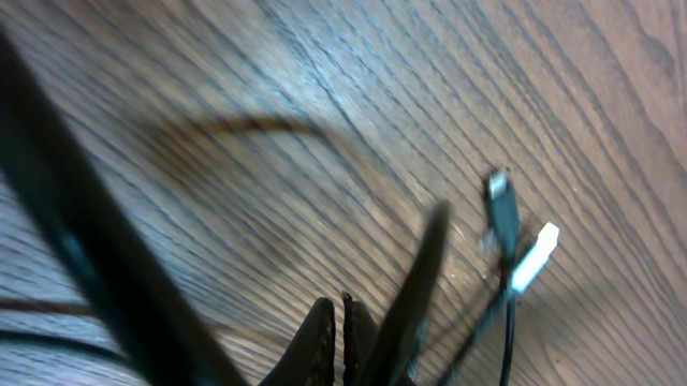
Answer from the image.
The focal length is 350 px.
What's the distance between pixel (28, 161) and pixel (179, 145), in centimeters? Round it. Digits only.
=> 3
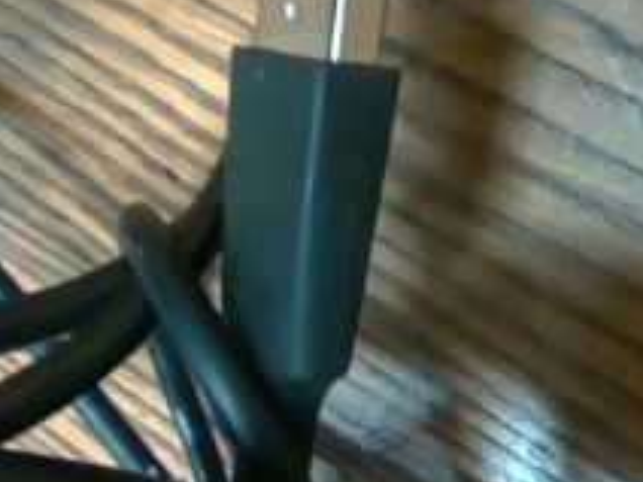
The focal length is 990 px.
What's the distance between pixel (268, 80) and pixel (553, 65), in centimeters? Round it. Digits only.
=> 3
